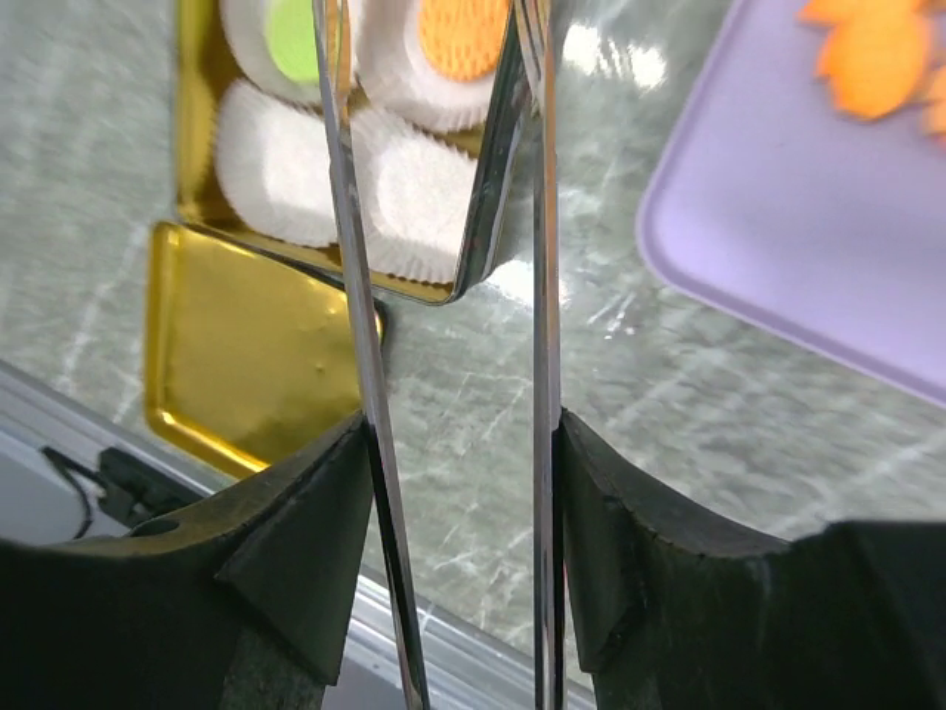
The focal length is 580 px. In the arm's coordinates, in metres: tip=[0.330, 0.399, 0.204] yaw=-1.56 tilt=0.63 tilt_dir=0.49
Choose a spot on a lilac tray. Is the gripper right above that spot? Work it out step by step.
Lilac tray: at (793, 215)
Going straight down, the gripper lands at: (587, 283)
Offset right in the image ≈ 0.094 m
Offset up in the image ≈ 0.040 m
Image right, in the arm's axes = (cos(yaw), sin(yaw)) = (cos(-1.56), sin(-1.56)) = (0.011, -1.000)
Image up, in the arm's axes = (-sin(yaw), cos(yaw)) = (1.000, 0.011)
Move = offset right * image right + offset up * image up = 0.094 * (0.011, -1.000) + 0.040 * (1.000, 0.011) = (0.041, -0.094) m
Goal = tip + move = (0.330, 0.399) + (0.041, -0.094) = (0.371, 0.305) m
Length of the move = sqrt(0.041^2 + (-0.094)^2) = 0.103 m
Lined up (within 0.02 m)? 0.103 >= 0.02, so no
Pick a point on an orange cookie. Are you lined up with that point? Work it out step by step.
Orange cookie: at (461, 30)
Going straight down, the gripper lands at: (587, 283)
Offset right in the image ≈ -0.062 m
Offset up in the image ≈ 0.123 m
Image right, in the arm's axes = (cos(yaw), sin(yaw)) = (cos(-1.56), sin(-1.56)) = (0.011, -1.000)
Image up, in the arm's axes = (-sin(yaw), cos(yaw)) = (1.000, 0.011)
Move = offset right * image right + offset up * image up = -0.062 * (0.011, -1.000) + 0.123 * (1.000, 0.011) = (0.122, 0.063) m
Goal = tip + move = (0.330, 0.399) + (0.122, 0.063) = (0.452, 0.462) m
Length of the move = sqrt(0.122^2 + 0.063^2) = 0.137 m
Lined up (within 0.02 m)? 0.137 >= 0.02, so no
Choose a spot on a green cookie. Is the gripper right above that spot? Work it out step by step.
Green cookie: at (290, 25)
Going straight down, the gripper lands at: (587, 283)
Offset right in the image ≈ -0.158 m
Offset up in the image ≈ 0.131 m
Image right, in the arm's axes = (cos(yaw), sin(yaw)) = (cos(-1.56), sin(-1.56)) = (0.011, -1.000)
Image up, in the arm's axes = (-sin(yaw), cos(yaw)) = (1.000, 0.011)
Move = offset right * image right + offset up * image up = -0.158 * (0.011, -1.000) + 0.131 * (1.000, 0.011) = (0.129, 0.159) m
Goal = tip + move = (0.330, 0.399) + (0.129, 0.159) = (0.459, 0.558) m
Length of the move = sqrt(0.129^2 + 0.159^2) = 0.205 m
Lined up (within 0.02 m)? 0.205 >= 0.02, so no
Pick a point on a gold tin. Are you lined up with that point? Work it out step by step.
Gold tin: at (252, 370)
Going straight down, the gripper lands at: (587, 283)
Offset right in the image ≈ -0.231 m
Offset up in the image ≈ -0.077 m
Image right, in the arm's axes = (cos(yaw), sin(yaw)) = (cos(-1.56), sin(-1.56)) = (0.011, -1.000)
Image up, in the arm's axes = (-sin(yaw), cos(yaw)) = (1.000, 0.011)
Move = offset right * image right + offset up * image up = -0.231 * (0.011, -1.000) + (-0.077) * (1.000, 0.011) = (-0.080, 0.230) m
Goal = tip + move = (0.330, 0.399) + (-0.080, 0.230) = (0.250, 0.629) m
Length of the move = sqrt((-0.080)^2 + 0.230^2) = 0.244 m
Lined up (within 0.02 m)? 0.244 >= 0.02, so no
